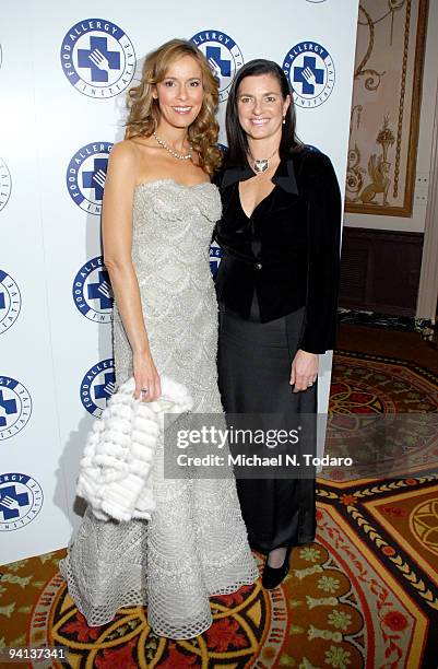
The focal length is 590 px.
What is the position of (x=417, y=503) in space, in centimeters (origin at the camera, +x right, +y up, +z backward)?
(104, -88, -310)

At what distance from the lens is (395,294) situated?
6242 mm

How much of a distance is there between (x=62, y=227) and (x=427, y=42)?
4715 millimetres

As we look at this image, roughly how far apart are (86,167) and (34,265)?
44 cm

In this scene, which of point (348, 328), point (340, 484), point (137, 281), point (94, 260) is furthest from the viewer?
point (348, 328)

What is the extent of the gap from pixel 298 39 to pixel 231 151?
693 millimetres

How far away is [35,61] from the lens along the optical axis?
85.1 inches

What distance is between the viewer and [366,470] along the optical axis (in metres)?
3.43

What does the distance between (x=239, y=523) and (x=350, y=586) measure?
533mm

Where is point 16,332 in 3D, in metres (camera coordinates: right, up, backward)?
(-0.82, 0.01, -2.41)

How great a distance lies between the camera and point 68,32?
2178 millimetres

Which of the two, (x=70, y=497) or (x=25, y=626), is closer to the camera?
(x=25, y=626)

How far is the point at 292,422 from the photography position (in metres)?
2.39

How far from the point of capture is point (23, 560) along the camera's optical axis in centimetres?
268

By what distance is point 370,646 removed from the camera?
218 centimetres

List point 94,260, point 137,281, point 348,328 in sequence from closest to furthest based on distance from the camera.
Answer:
point 137,281 < point 94,260 < point 348,328

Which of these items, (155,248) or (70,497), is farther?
(70,497)

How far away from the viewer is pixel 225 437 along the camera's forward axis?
2.44m

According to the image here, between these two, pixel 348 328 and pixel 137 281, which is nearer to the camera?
pixel 137 281

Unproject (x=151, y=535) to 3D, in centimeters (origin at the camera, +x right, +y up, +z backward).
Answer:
(-25, -73, -215)

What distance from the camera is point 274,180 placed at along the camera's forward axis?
215 cm

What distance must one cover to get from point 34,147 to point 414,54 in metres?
4.69

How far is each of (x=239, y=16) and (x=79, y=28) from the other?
2.20 feet
